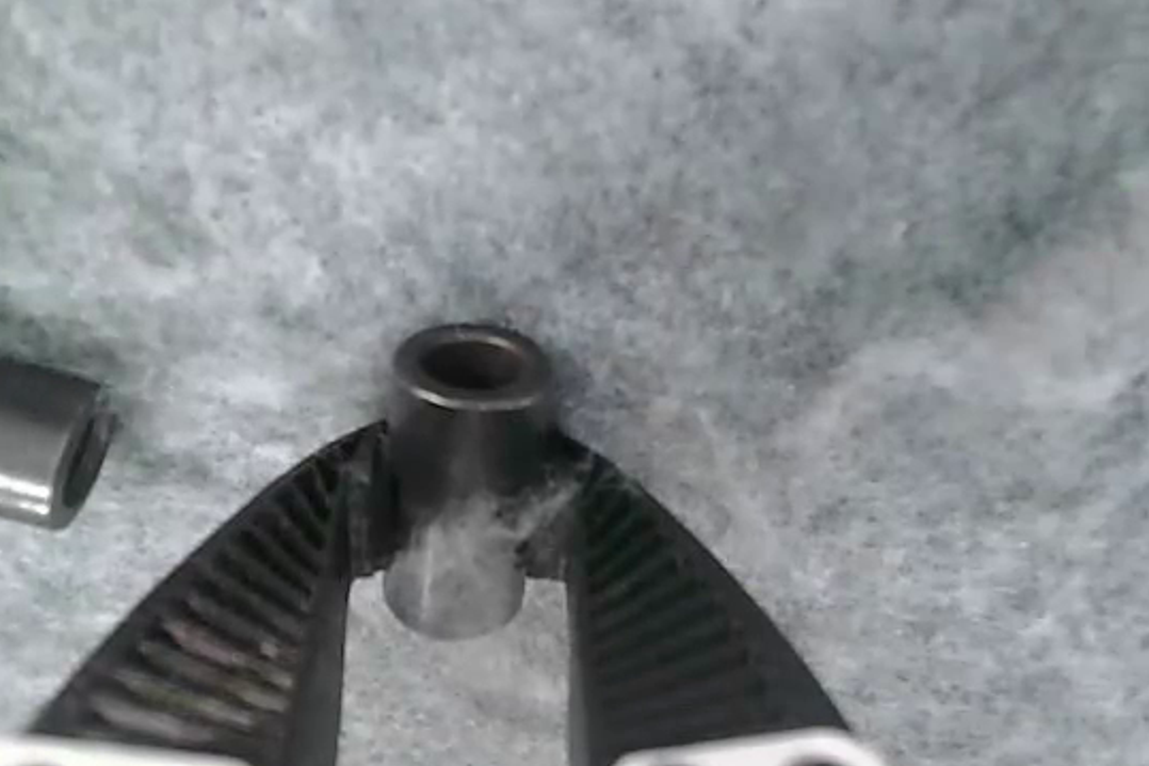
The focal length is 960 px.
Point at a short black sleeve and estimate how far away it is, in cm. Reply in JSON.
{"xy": [459, 547], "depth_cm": 10.8}
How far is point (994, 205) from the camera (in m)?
0.104
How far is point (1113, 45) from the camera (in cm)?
9.5
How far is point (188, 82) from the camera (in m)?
0.102
